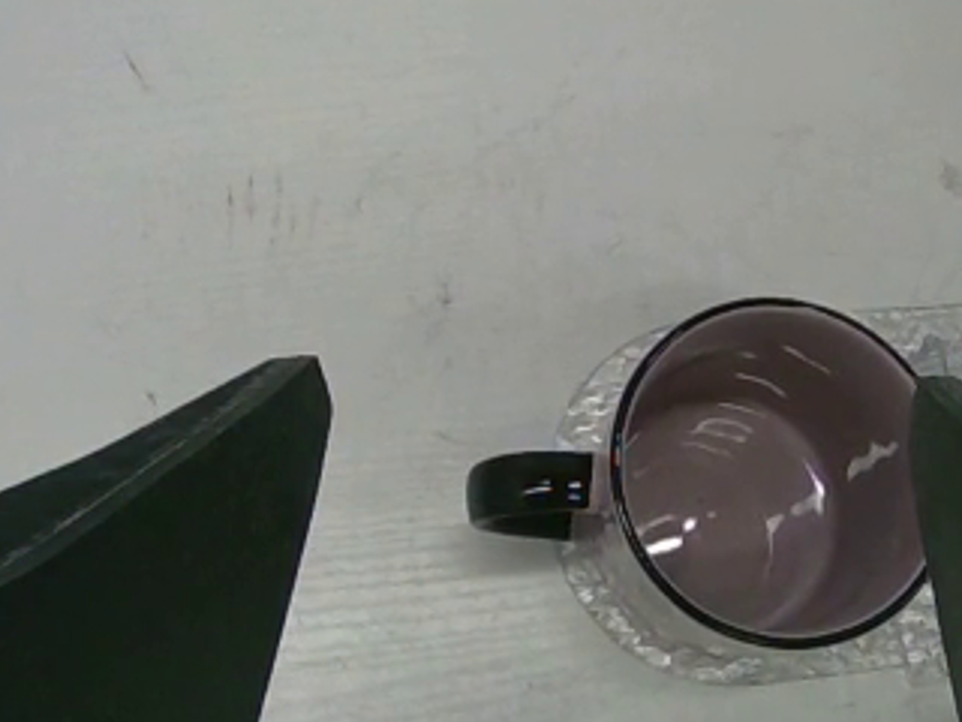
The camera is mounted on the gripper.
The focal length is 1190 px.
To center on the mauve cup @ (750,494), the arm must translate right.
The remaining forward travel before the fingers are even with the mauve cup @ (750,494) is 98 mm.
